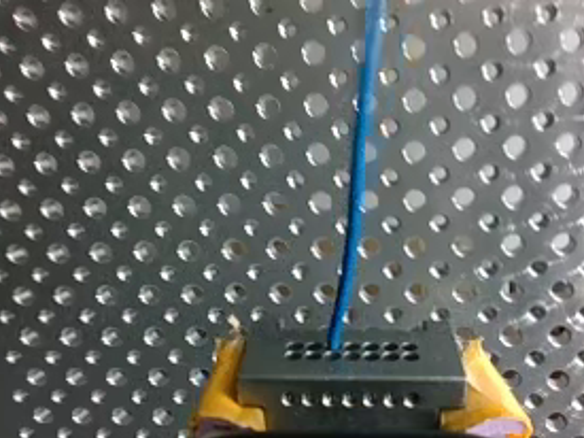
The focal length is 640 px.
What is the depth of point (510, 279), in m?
0.270
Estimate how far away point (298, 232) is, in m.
0.276
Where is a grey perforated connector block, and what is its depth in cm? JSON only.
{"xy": [381, 385], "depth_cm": 11.3}
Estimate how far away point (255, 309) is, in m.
0.285
